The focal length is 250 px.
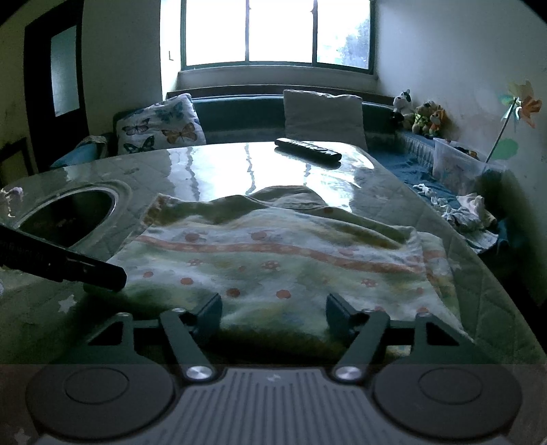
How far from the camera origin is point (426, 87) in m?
1.43

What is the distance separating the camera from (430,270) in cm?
19.4

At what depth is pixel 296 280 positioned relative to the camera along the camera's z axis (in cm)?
18.0

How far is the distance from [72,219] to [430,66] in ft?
7.13

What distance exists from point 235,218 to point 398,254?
0.17 meters

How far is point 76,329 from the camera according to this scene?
15.7 centimetres

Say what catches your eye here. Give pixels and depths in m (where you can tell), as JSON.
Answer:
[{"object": "long black plastic remote control", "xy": [308, 149], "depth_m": 0.496}, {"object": "orange band", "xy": [275, 249]}]

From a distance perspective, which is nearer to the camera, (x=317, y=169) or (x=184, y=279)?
(x=184, y=279)

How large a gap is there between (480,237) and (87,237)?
3.851 feet

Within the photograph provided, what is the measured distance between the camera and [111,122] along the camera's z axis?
1.68m

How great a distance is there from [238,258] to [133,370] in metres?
0.15

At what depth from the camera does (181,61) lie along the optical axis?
2052 mm

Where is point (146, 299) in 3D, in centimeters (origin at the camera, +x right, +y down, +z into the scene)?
(-9.3, 4.5, 16.5)

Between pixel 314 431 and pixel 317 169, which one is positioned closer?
pixel 314 431

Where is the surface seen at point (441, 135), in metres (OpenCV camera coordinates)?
(1.171, -0.717, 1.394)

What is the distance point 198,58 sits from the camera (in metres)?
2.09

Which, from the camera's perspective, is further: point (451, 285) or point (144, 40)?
point (144, 40)

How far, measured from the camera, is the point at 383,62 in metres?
1.95
